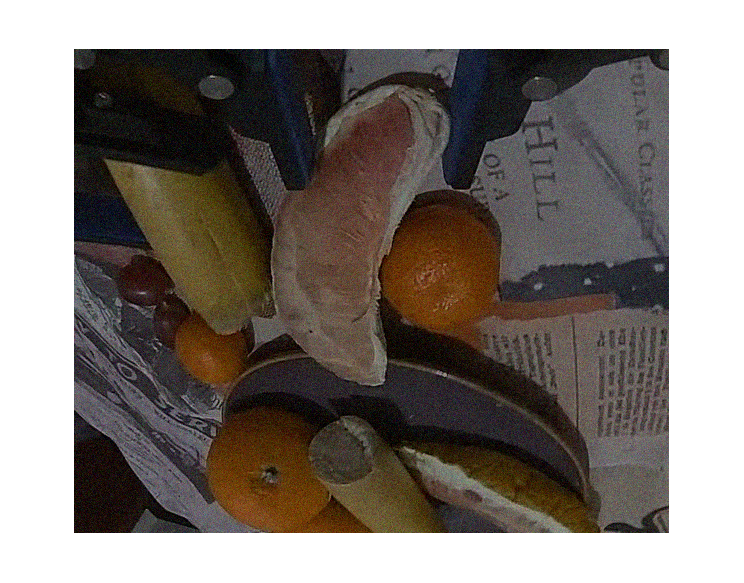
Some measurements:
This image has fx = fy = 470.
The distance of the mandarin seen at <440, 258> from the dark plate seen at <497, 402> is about 73 millimetres.
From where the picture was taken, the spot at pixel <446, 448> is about 201 millimetres away.
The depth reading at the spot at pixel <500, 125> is 92 millimetres.
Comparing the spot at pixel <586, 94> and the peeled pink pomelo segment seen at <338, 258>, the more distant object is the peeled pink pomelo segment seen at <338, 258>.
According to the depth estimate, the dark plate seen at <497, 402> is 168 millimetres from the camera.
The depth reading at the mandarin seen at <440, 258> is 125 millimetres.
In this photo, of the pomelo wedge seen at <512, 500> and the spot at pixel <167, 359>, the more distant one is the spot at pixel <167, 359>.
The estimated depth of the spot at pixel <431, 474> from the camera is 204 millimetres.
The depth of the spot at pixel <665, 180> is 107 millimetres.
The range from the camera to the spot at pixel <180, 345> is 194 millimetres.
